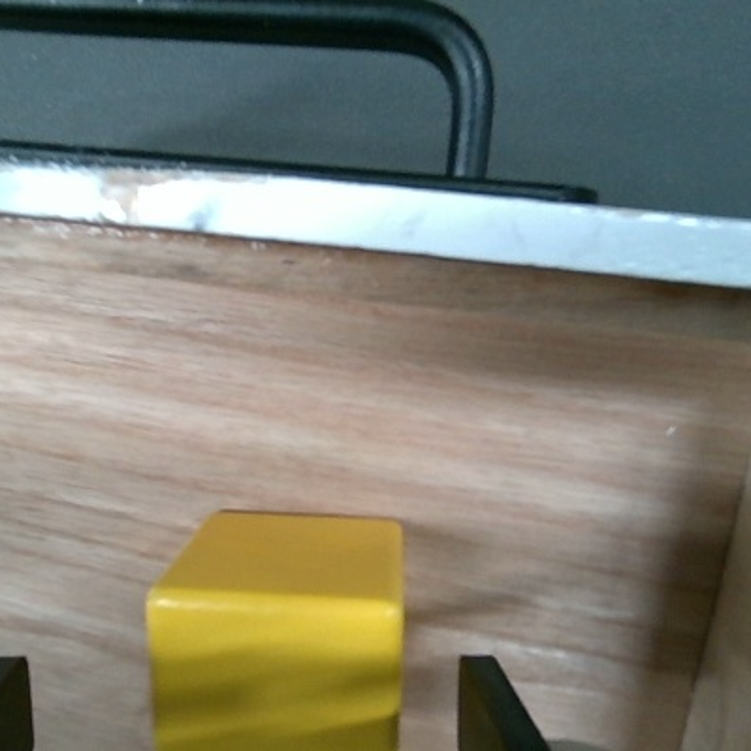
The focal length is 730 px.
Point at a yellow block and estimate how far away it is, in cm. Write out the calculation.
Position in the image: (275, 614)
Edge pixels: (150, 661), (400, 672)
Size in pixels = √((400 − 150)² + (672 − 661)²) = 250 px
Real size ≈ 4.8 cm
Depth = focal length × real size ÷ size in pixels = 730 × 4.8 ÷ 250 = 14.0 cm
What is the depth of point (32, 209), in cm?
11.9
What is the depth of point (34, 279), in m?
0.175
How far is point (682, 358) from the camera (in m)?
0.162
